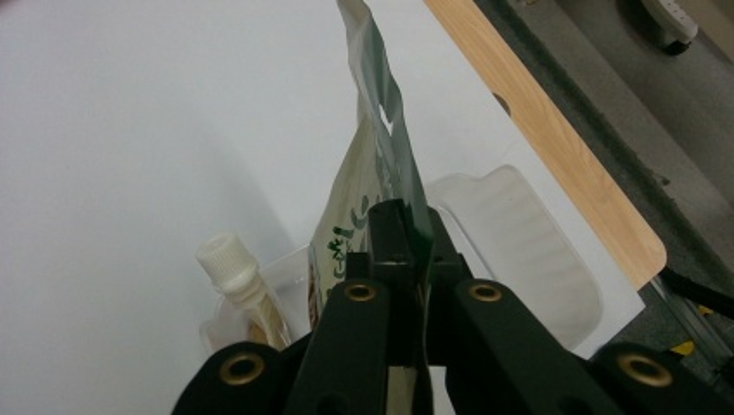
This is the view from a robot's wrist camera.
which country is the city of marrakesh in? morocco
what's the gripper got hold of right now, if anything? it's holding a thin, flexible pouch with green writing on it.
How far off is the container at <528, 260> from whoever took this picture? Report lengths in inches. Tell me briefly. It's roughly 11.9 in from the lens.
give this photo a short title black gripper over a white tabletop
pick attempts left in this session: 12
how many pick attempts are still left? there are 12 pick attempts left.
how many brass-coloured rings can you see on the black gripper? there are four brass-coloured rings on it.
